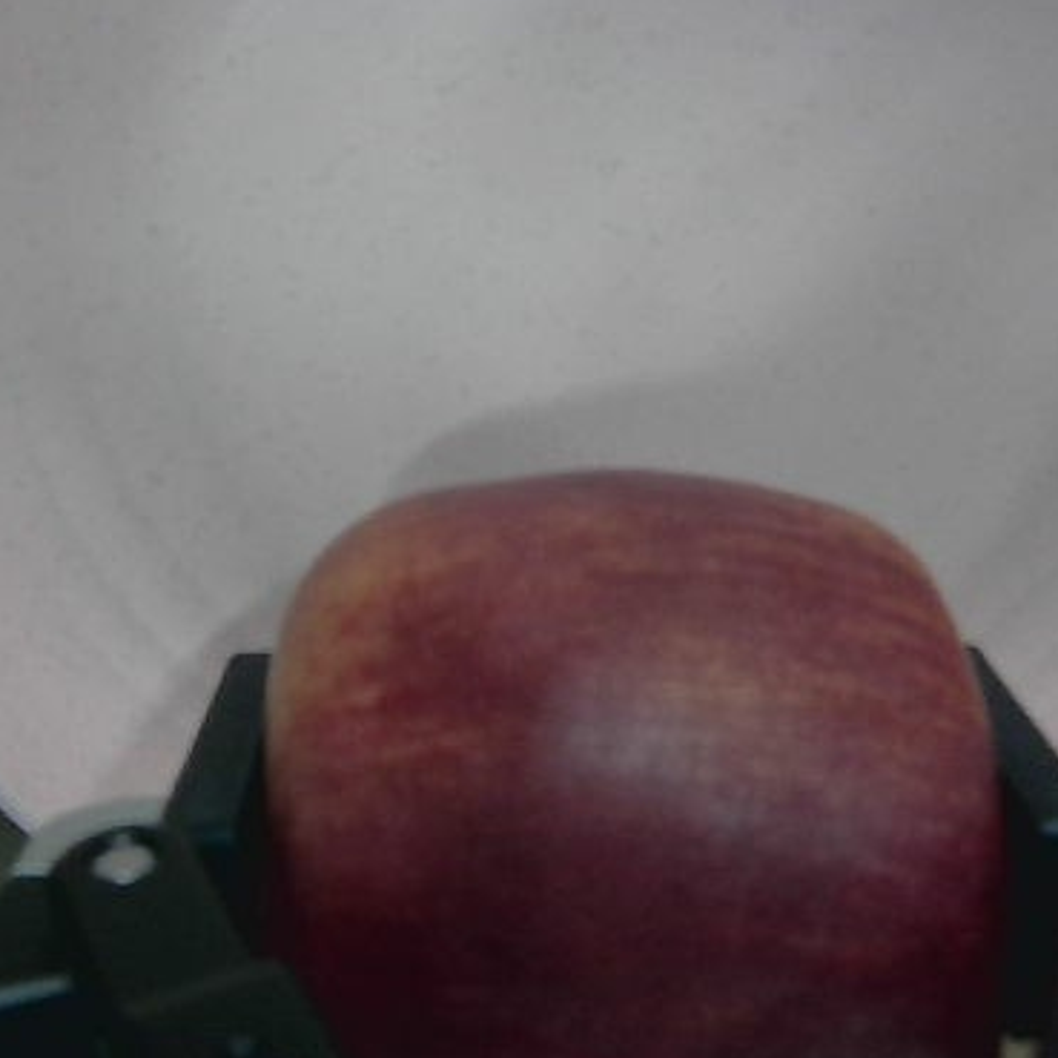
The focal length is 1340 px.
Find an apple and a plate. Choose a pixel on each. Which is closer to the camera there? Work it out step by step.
Apple: at (635, 809), depth: about 11.0 cm
Plate: at (291, 121), depth: about 14.6 cm
Depths: 11.0 < 14.6
Closer: apple
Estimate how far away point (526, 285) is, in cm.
15.5
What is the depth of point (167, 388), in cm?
15.2
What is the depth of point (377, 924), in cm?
11.1
